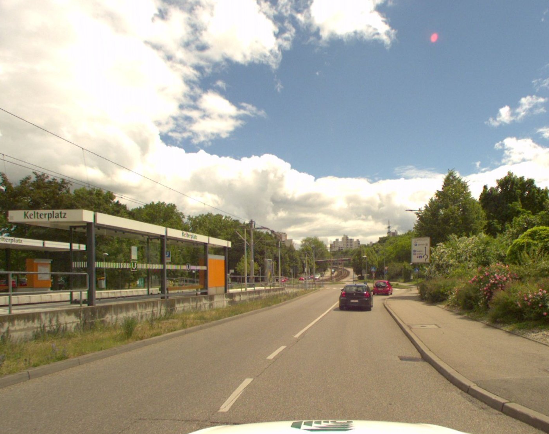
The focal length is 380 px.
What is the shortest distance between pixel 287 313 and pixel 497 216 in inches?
1228

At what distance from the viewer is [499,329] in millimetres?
9665

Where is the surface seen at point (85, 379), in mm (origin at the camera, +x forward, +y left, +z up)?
(5951, 2911, -2509)

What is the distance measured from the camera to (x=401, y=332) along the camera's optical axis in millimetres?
10773

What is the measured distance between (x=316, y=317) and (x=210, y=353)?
27.7 ft

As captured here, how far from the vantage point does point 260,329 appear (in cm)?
1182

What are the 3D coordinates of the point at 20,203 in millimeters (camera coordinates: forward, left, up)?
(32413, 19413, 731)

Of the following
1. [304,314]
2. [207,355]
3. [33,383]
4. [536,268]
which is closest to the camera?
[33,383]

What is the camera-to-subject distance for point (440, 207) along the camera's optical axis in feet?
101

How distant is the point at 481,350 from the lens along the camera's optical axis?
22.8 feet

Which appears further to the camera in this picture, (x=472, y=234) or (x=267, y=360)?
(x=472, y=234)

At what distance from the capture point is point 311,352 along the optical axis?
7748 mm

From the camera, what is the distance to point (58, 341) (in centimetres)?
891

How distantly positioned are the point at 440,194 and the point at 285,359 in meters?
27.9

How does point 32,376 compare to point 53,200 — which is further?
point 53,200

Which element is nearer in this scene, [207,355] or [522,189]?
[207,355]

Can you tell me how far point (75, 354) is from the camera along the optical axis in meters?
7.18

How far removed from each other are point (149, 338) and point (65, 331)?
2081 mm

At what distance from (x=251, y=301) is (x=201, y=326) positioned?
10.5 m

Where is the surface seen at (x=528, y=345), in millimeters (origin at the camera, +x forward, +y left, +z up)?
(7213, -5431, -2649)

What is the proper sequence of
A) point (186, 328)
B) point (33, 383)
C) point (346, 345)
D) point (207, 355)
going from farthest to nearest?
point (186, 328) > point (346, 345) > point (207, 355) > point (33, 383)

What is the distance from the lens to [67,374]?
20.6 feet

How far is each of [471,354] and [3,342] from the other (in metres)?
9.47
